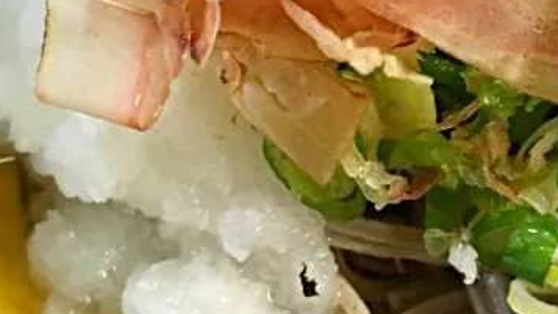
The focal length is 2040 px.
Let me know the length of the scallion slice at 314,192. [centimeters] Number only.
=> 1.4
